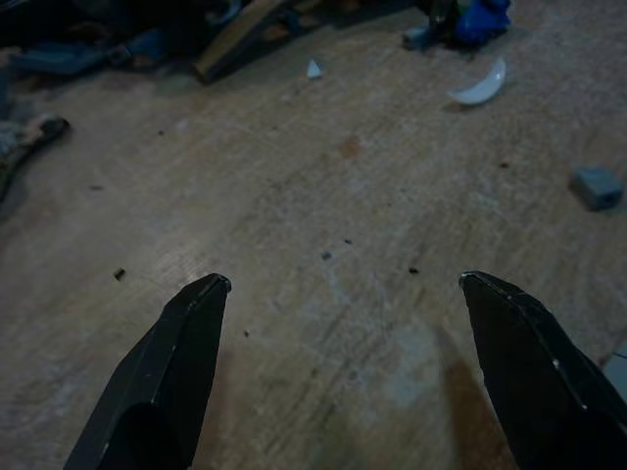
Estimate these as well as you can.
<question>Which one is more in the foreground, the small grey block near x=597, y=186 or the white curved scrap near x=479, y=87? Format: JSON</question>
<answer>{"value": "small grey block"}</answer>
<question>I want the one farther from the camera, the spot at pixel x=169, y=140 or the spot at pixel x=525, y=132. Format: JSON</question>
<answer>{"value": "spot at pixel x=169, y=140"}</answer>
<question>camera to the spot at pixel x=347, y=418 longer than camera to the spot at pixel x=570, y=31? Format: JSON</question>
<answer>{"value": false}</answer>
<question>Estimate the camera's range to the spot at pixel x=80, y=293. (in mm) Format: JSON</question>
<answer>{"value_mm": 174}</answer>
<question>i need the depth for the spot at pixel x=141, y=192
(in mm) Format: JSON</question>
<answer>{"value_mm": 208}</answer>
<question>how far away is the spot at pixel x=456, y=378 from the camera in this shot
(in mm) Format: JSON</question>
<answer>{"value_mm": 121}</answer>
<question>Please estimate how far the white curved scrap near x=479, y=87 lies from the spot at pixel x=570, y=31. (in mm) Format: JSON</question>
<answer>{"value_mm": 68}</answer>
